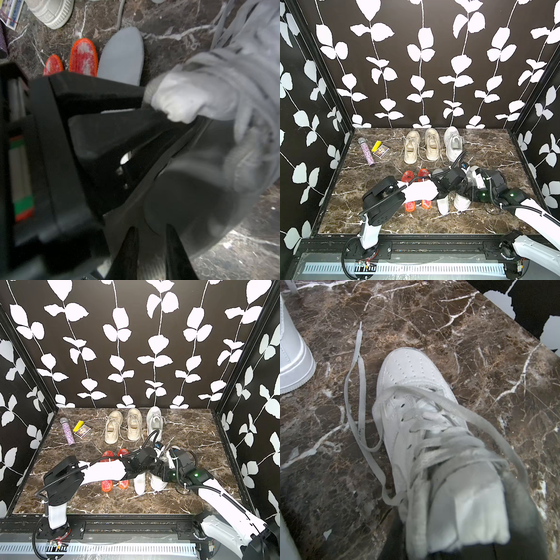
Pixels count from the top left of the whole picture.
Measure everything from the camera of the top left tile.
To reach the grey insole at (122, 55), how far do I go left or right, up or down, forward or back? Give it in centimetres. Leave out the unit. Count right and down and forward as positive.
(-4.1, -9.2, 19.7)
